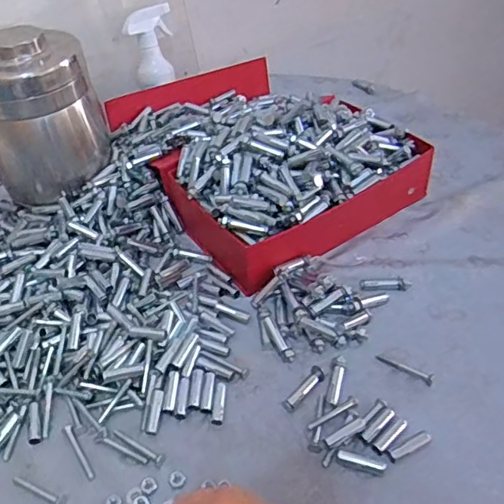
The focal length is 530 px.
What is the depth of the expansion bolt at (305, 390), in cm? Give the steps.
Endpoints: (321, 369), (287, 410)
Physical span ≈ 5.1 cm
Span in the image = √((321 − 287)² + (410 − 369)²) = 53 px
Depth = focal length × physical span / span in the image = 530 × 5.1 / 53 = 51.0 cm
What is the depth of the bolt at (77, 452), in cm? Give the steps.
Endpoints: (66, 425), (91, 480)
Physical span ≈ 5.5 cm
Span in the image = √((91 − 66)² + (480 − 425)²) = 60 px
Depth = focal length × physical span / span in the image = 530 × 5.5 / 60 = 48.6 cm
